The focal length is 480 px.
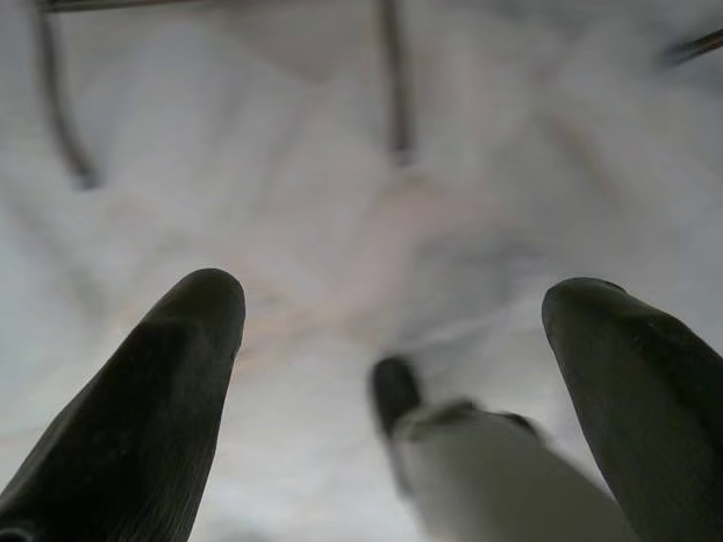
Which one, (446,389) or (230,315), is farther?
(446,389)

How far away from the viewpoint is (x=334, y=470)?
604 mm

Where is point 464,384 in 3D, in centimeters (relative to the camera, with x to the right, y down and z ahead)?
(13.3, 14.6, 61.1)

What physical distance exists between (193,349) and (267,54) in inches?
29.95

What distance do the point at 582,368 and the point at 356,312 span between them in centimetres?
54.0

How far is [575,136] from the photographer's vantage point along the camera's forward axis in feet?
2.509

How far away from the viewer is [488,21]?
765 millimetres

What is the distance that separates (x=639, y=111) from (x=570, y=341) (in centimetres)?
85.6

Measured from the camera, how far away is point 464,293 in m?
0.627

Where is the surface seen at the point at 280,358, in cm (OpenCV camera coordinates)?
(-10.5, 11.5, 62.3)

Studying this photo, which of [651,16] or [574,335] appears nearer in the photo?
[574,335]

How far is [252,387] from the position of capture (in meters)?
0.621

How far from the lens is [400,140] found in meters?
0.658

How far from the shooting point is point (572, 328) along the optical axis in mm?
92

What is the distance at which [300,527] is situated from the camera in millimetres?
600

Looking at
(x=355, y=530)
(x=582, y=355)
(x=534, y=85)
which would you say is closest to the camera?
(x=582, y=355)

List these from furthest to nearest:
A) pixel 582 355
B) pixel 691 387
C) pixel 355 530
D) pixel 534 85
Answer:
1. pixel 534 85
2. pixel 355 530
3. pixel 582 355
4. pixel 691 387

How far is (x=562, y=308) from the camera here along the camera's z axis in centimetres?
9.7

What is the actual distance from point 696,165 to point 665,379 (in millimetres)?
897

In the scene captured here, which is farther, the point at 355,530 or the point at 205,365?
the point at 355,530

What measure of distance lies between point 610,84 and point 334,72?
1.510 feet

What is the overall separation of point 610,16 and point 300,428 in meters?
0.822

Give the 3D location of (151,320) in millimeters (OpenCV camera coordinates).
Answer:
(-33, 8, 76)
